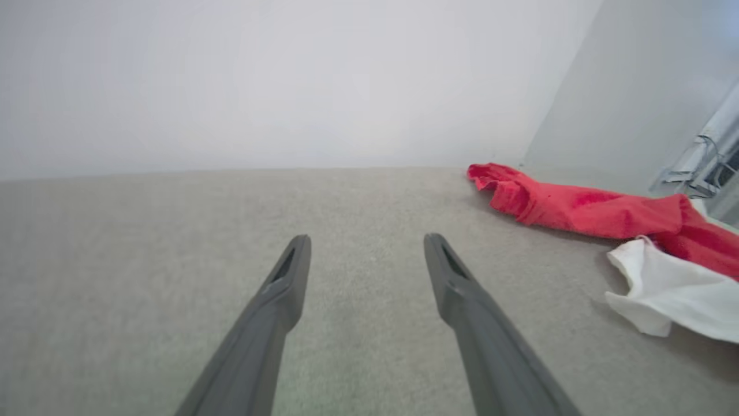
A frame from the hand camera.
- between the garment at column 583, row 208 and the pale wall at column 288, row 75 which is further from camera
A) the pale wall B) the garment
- A
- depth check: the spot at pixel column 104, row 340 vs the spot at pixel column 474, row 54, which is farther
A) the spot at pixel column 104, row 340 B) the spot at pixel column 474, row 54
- B
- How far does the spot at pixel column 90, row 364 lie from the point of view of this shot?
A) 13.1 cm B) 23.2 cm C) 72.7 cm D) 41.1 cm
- A
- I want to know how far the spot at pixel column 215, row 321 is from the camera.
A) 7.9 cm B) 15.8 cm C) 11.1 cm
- B
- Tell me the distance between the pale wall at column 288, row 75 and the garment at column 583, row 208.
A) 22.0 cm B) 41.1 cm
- B
